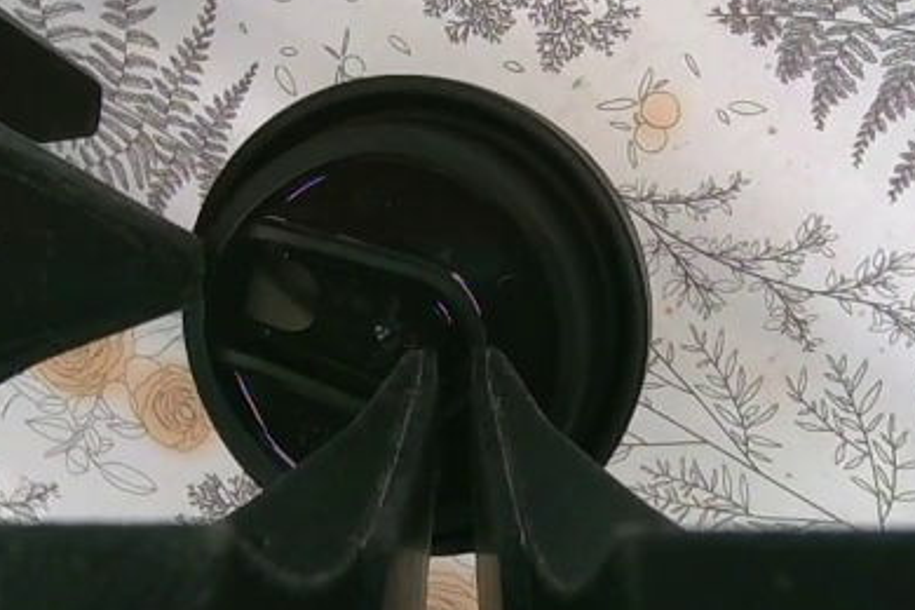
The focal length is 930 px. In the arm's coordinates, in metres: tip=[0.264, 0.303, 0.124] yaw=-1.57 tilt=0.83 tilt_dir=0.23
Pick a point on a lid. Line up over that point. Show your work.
Lid: at (414, 303)
Where the gripper would land: (457, 368)
Offset right in the picture ~ -0.009 m
Offset up in the picture ~ 0.010 m
Picture right, in the arm's axes = (cos(yaw), sin(yaw)) = (cos(-1.57), sin(-1.57)) = (0.001, -1.000)
Picture up, in the arm's axes = (-sin(yaw), cos(yaw)) = (1.000, 0.001)
Move = offset right * picture right + offset up * picture up = -0.009 * (0.001, -1.000) + 0.010 * (1.000, 0.001) = (0.010, 0.009) m
Target = tip + move = (0.264, 0.303) + (0.010, 0.009) = (0.274, 0.312) m
Length of the move = sqrt(0.010**2 + 0.009**2) = 0.013 m
Lined up already (within 0.02 m)? 0.013 < 0.02, so yes
